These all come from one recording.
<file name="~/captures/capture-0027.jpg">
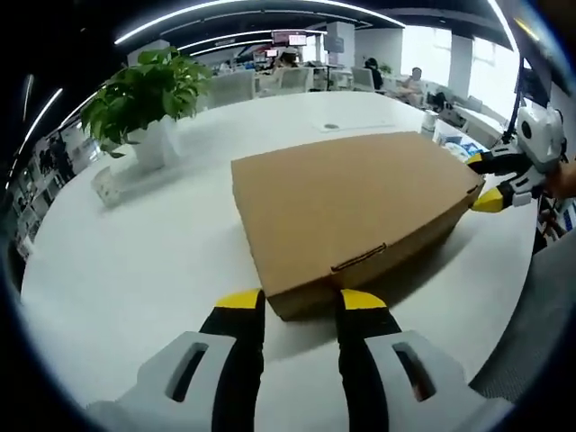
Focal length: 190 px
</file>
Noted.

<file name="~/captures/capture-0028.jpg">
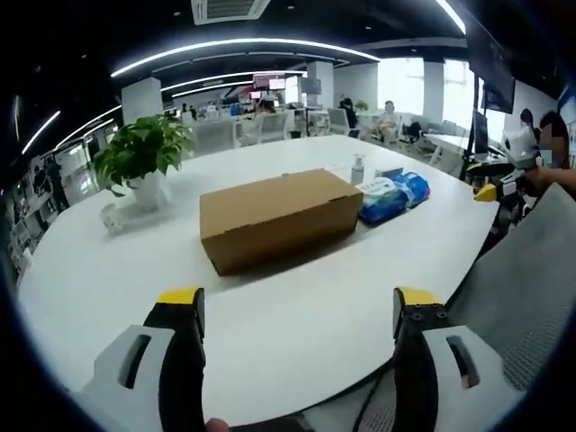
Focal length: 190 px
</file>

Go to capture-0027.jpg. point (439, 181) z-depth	16.0 cm.
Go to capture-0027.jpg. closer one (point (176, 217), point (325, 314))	Point (325, 314).
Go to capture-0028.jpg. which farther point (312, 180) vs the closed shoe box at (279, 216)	Point (312, 180).
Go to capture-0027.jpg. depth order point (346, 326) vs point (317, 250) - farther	Point (317, 250).
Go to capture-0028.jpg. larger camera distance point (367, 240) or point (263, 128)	Point (263, 128).
